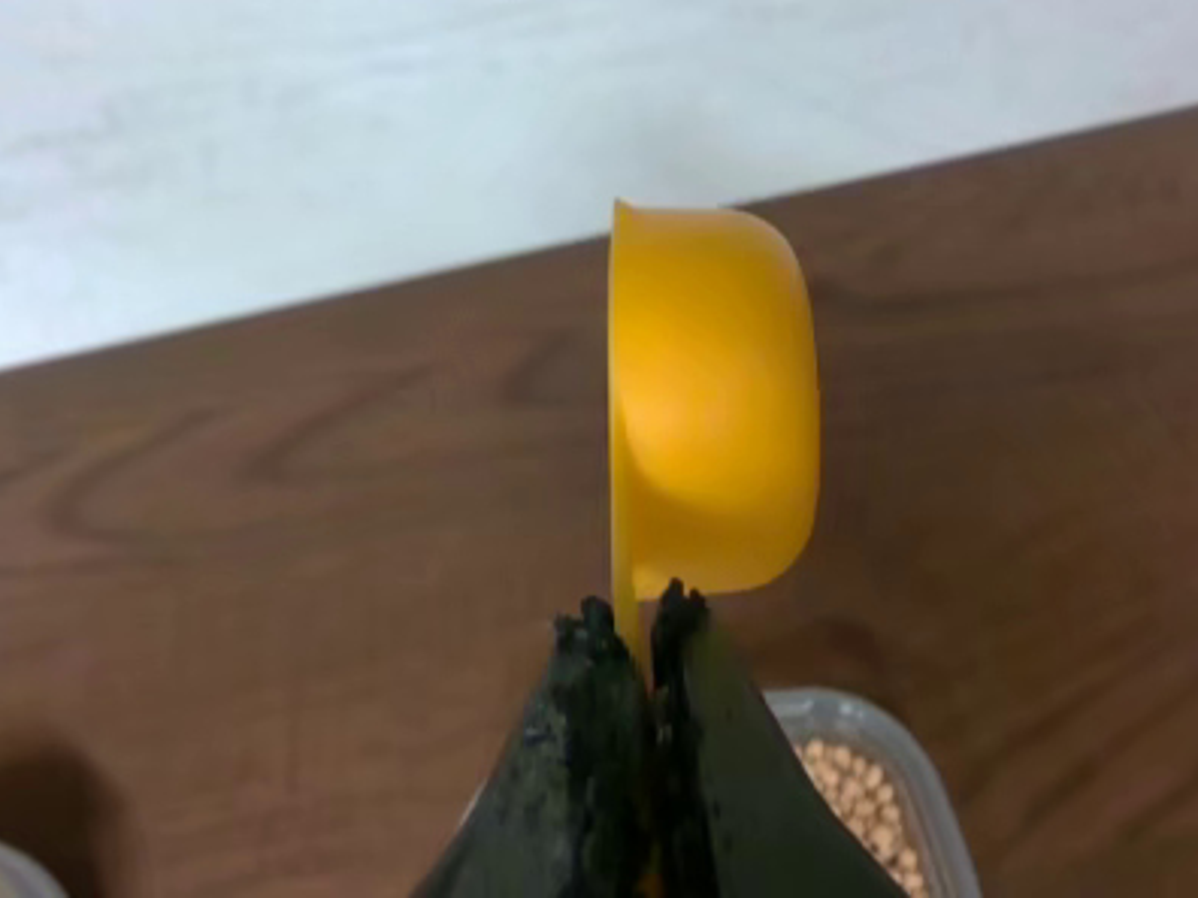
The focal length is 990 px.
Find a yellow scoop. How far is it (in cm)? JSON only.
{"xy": [712, 334], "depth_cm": 10.2}
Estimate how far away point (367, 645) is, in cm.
43.8
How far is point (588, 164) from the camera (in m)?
0.524
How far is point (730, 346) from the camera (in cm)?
10.2
